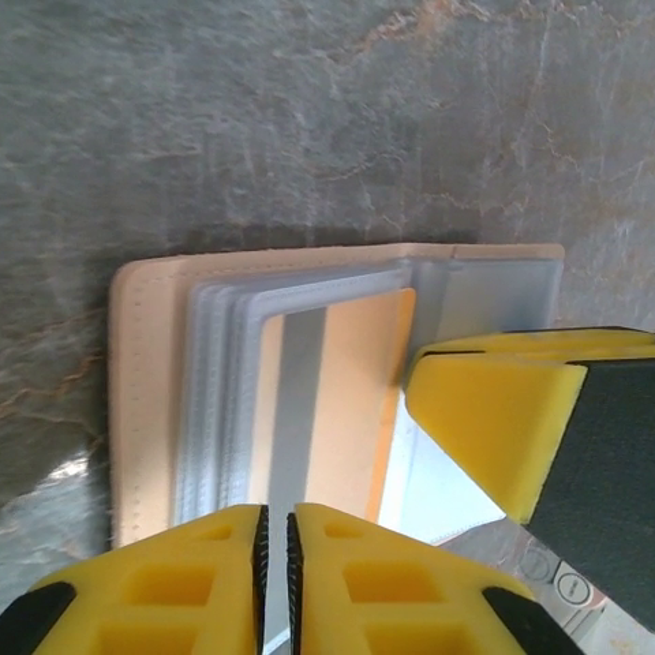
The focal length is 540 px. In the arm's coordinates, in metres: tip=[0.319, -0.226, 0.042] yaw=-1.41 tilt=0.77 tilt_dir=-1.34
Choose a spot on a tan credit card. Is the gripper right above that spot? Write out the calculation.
Tan credit card: pixel (352, 389)
Going straight down, the gripper lands at: (216, 482)
Gap right in the image ≈ 0.040 m
Gap up in the image ≈ 0.006 m
Image right, in the arm's axes = (cos(yaw), sin(yaw)) = (cos(-1.41), sin(-1.41)) = (0.160, -0.987)
Image up, in the arm's axes = (-sin(yaw), cos(yaw)) = (0.987, 0.160)
Move = gap right × image right + gap up × image up = 0.040 × (0.160, -0.987) + 0.006 × (0.987, 0.160) = (0.012, -0.039) m
Target = tip + move = (0.319, -0.226) + (0.012, -0.039) = (0.331, -0.265) m
Distance to move = √(0.012² + (-0.039)²) = 0.041 m
Lined up (within 0.02 m)? 0.041 ≥ 0.02, so no
